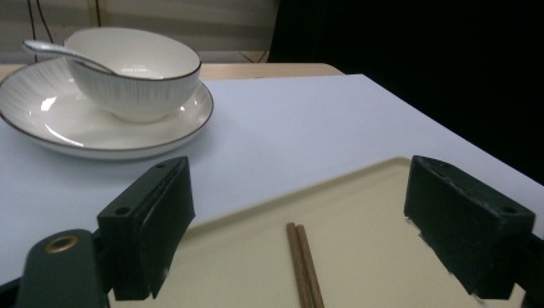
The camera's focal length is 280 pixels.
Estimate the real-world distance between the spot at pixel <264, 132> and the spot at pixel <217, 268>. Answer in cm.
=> 18.5 cm
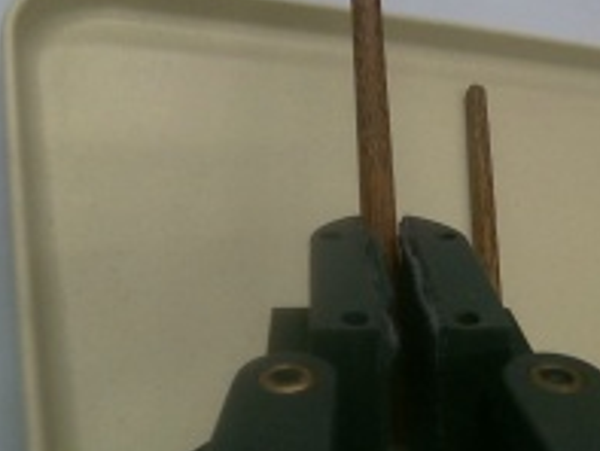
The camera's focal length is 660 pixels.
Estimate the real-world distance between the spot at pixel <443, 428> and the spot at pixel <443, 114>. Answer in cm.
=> 18.4 cm
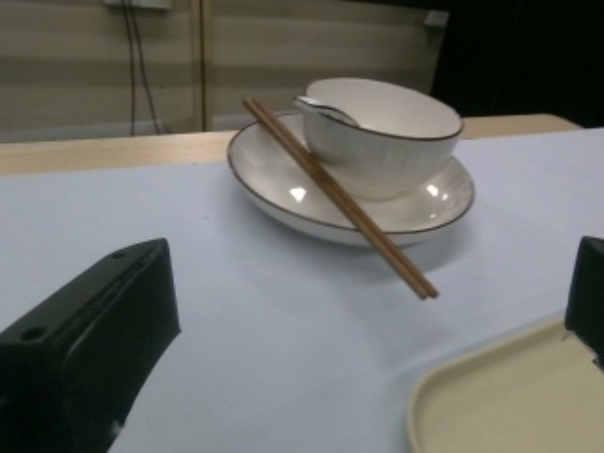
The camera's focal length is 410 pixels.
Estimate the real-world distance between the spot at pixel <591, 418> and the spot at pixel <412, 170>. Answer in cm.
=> 16.2 cm
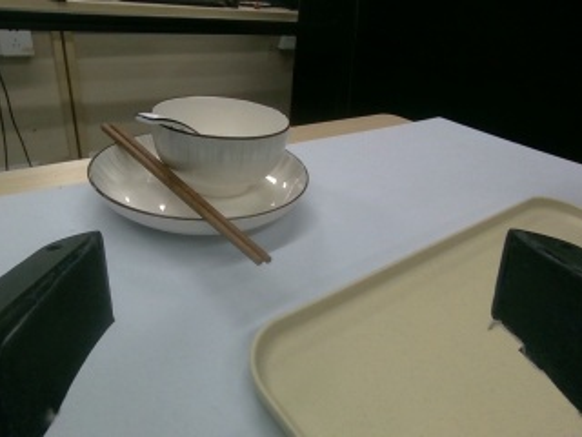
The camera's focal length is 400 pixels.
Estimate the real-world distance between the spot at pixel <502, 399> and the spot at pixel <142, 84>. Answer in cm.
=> 151.4 cm
